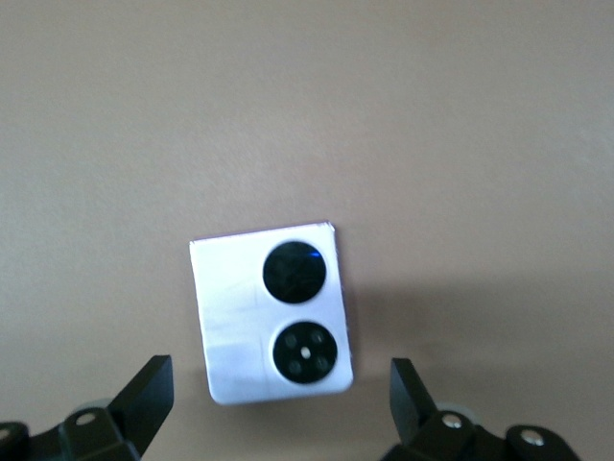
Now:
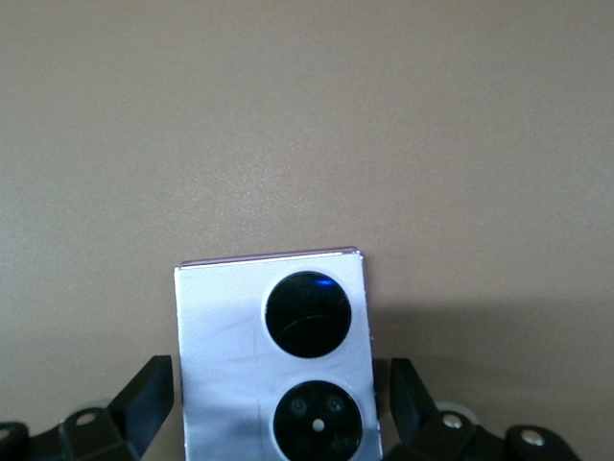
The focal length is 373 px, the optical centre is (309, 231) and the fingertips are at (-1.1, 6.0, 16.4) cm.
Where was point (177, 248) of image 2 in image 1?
[190, 228]
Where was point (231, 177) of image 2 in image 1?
[229, 169]
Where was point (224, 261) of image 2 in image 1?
[228, 235]
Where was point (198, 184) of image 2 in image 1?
[202, 176]
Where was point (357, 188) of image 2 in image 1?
[328, 174]
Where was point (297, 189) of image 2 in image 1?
[282, 177]
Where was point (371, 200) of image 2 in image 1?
[340, 183]
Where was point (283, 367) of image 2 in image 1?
[278, 313]
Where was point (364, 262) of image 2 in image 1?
[335, 232]
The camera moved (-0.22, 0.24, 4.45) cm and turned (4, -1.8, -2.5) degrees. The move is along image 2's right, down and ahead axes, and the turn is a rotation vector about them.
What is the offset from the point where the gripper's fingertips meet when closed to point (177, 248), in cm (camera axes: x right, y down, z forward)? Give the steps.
Same point in image 1: (190, 228)
Lens distortion: small
Corrected for the turn = (190, 228) rotated by (-4, 1.8, 2.5) degrees = (202, 249)
Disparity in x = 202 - 177 = 25 px
Pixels from centre = 202 - 309 = -107 px
Depth = (focal length × move right - pixels from centre × move ahead) / disparity = (373 × (-0.22) - (-107) × 4.45) / 25 = (-82.06 - (-476.15)) / 25 = 394.09 / 25 = 15.8 cm
Right of the camera = (x - centre x) × depth / focal length = (177 - 309) × 15.8 / 373 = -5.6 cm
Down from the camera = (y - centre y) × depth / focal length = (248 - 231) × 15.8 / 373 = 0.7 cm
Offset = (right, down, depth) - fingertips = (-5.6, 0.7, 15.8) - (-1.1, 6.0, 16.4) = (-4.5, -5.3, -0.6) cm
Between the fingers? no
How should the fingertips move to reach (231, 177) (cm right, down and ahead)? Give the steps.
Same point in image 1: (229, 169)
Lens distortion: small
Corrected for the turn = (229, 169) rotated by (-4, 1.8, 2.5) degrees = (244, 193)
Disparity in y = 193 - 177 = 16 px
Pixels from centre = 193 - 231 = -38 px
Depth = (focal length × move down - pixels from centre × move ahead) / disparity = (373 × 0.24 - (-38) × 4.45) / 16 = (89.52 - (-169.1)) / 16 = 258.62 / 16 = 16.2 cm
Right of the camera = (x - centre x) × depth / focal length = (231 - 309) × 16.2 / 373 = -3.4 cm
Down from the camera = (y - centre y) × depth / focal length = (177 - 231) × 16.2 / 373 = -2.3 cm
Offset = (right, down, depth) - fingertips = (-3.4, -2.3, 16.2) - (-1.1, 6.0, 16.4) = (-2.3, -8.3, -0.2) cm
Between the fingers? no
